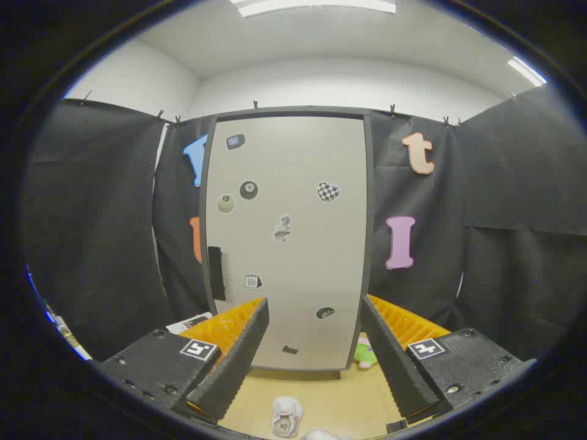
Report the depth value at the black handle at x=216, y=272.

roughly 43.8 centimetres

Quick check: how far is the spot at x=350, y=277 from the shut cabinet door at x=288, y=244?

roughly 17.0 centimetres

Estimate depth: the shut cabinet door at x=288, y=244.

roughly 43.8 centimetres

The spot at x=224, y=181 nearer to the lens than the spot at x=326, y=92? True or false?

true

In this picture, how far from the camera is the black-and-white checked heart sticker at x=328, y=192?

roughly 43.1 centimetres

